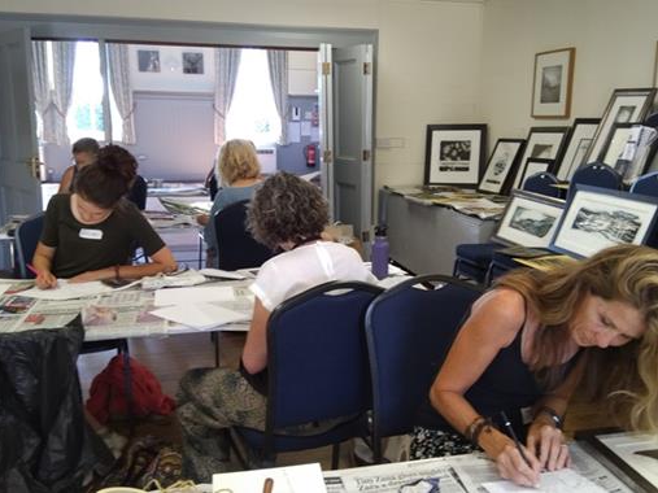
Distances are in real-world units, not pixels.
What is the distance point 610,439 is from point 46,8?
5140mm

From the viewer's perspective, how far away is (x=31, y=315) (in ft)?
6.67

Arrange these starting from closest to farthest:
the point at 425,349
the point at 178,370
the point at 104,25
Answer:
1. the point at 425,349
2. the point at 178,370
3. the point at 104,25

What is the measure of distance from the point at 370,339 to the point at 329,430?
37cm

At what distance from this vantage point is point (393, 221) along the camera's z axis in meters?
5.64

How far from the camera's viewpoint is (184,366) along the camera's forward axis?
3.49 meters

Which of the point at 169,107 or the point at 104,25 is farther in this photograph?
the point at 169,107

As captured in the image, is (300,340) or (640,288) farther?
(300,340)

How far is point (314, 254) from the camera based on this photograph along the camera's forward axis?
1.83 meters

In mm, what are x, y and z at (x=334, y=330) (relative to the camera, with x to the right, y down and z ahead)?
(14, 230, 1695)

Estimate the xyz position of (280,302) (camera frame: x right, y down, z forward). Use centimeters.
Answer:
(-13, 16, 171)

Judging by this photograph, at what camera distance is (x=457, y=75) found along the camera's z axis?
5.78m

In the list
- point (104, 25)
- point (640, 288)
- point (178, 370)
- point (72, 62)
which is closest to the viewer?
point (640, 288)

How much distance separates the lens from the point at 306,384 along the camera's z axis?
172cm

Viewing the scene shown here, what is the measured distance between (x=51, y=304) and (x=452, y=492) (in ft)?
5.29

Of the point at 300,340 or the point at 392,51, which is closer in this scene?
the point at 300,340

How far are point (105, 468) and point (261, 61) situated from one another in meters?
7.49

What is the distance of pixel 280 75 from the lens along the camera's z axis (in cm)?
879

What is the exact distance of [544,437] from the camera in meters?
1.21

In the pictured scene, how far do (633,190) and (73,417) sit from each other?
2.62 meters

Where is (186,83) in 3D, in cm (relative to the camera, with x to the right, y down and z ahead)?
(-199, -227, 863)

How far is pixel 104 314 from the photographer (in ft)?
6.76

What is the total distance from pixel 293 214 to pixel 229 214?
4.27ft
